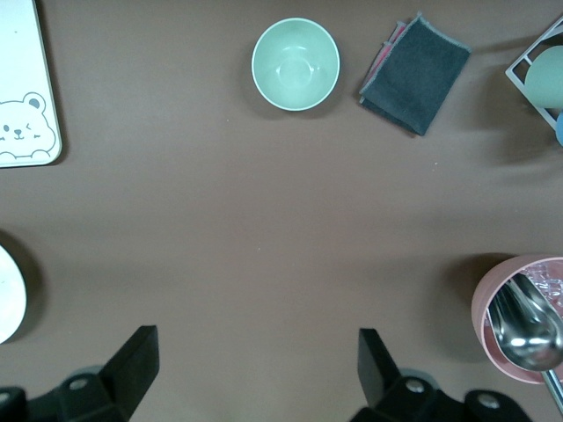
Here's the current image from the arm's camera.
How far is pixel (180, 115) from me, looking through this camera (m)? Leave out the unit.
0.523
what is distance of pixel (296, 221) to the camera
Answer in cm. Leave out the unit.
54.9
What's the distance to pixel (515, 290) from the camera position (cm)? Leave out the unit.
50.7
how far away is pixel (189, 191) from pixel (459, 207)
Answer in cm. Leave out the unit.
43.1
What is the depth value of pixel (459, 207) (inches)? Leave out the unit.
21.2
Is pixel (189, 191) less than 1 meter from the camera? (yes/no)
yes
